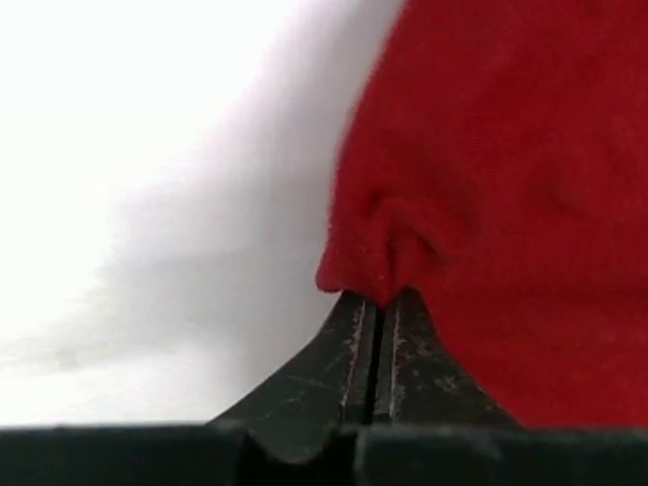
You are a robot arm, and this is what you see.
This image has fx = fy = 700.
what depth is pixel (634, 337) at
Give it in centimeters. 17.5 cm, roughly.
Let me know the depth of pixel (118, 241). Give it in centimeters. Depth: 16.2 cm.
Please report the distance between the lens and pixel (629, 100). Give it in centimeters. Around 15.6 cm.
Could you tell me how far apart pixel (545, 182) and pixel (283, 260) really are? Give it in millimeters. They're about 65 mm apart.
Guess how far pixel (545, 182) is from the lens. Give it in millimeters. About 160 mm from the camera.
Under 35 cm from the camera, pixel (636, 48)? yep
